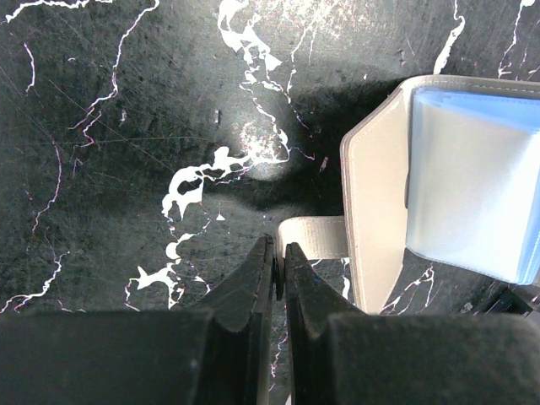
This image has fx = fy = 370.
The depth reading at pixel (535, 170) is 139 millimetres.
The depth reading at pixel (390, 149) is 151 millimetres.
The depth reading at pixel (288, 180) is 178 millimetres.
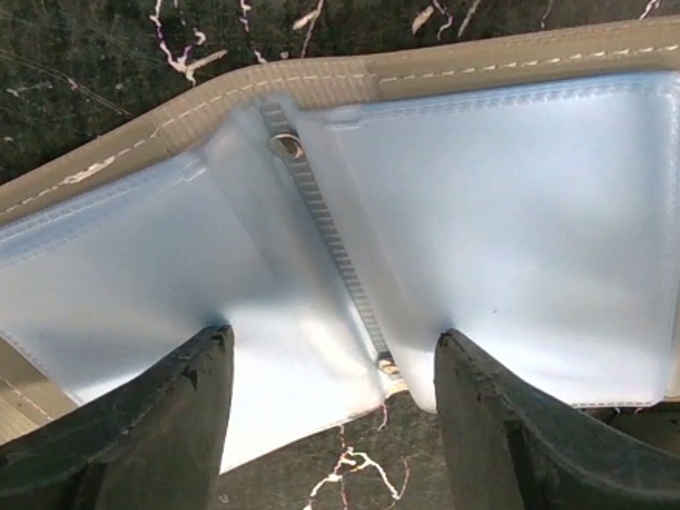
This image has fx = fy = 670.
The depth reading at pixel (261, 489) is 200 millimetres.
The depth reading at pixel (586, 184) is 111 millimetres.
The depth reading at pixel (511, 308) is 137 millimetres.
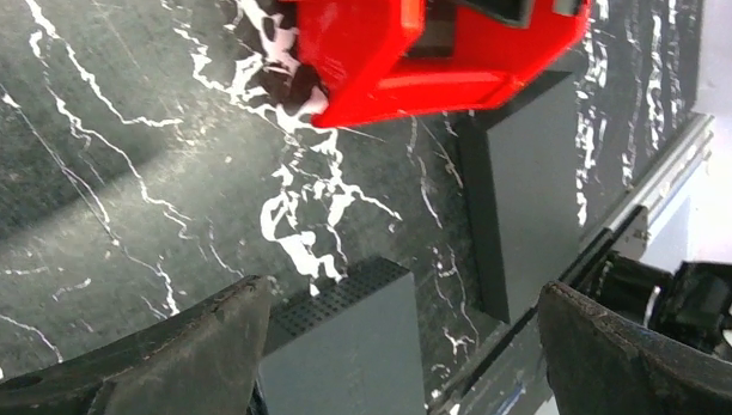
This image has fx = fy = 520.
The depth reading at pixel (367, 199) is 283 millimetres.
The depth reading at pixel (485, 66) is 269 millimetres.
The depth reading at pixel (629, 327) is 99 millimetres.
